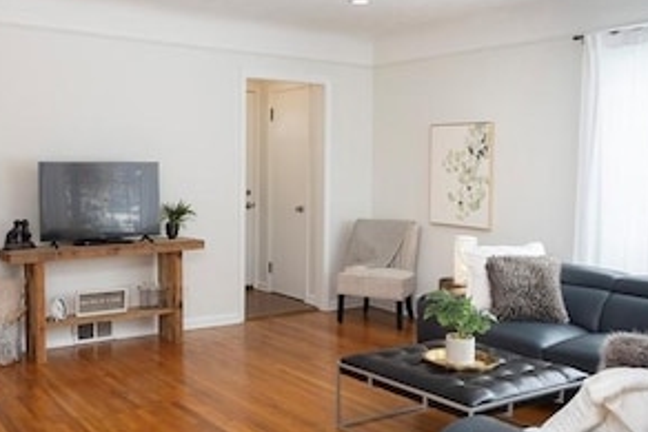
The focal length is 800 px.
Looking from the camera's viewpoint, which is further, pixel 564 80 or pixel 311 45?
pixel 311 45

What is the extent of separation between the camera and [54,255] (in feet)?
17.9

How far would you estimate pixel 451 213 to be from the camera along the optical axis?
22.8ft

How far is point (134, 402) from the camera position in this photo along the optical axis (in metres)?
4.51

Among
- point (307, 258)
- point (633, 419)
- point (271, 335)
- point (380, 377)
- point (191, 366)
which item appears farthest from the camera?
point (307, 258)

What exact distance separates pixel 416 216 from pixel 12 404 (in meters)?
4.05

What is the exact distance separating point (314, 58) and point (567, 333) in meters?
3.76

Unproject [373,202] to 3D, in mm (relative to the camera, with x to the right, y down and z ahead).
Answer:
(487, -116, 7849)

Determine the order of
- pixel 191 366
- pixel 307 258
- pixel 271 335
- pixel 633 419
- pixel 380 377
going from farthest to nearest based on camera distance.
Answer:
pixel 307 258, pixel 271 335, pixel 191 366, pixel 380 377, pixel 633 419

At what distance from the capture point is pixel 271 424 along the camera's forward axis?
4.14 m

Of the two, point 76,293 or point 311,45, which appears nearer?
point 76,293

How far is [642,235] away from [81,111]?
4.10 metres

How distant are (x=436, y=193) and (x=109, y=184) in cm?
284

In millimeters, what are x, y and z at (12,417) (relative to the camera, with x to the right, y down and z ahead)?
(-1675, 1086, 4183)

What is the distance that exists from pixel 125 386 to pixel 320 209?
10.6 feet

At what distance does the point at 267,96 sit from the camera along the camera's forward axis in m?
8.52

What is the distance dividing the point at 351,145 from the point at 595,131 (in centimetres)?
269

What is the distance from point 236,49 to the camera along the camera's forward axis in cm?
679

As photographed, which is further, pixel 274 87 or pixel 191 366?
pixel 274 87

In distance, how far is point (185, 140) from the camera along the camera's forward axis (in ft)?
21.6

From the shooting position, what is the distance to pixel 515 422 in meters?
4.20

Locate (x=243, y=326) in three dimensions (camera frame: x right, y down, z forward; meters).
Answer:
(-0.70, 0.97, 6.82)

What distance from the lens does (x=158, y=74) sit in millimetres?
6415
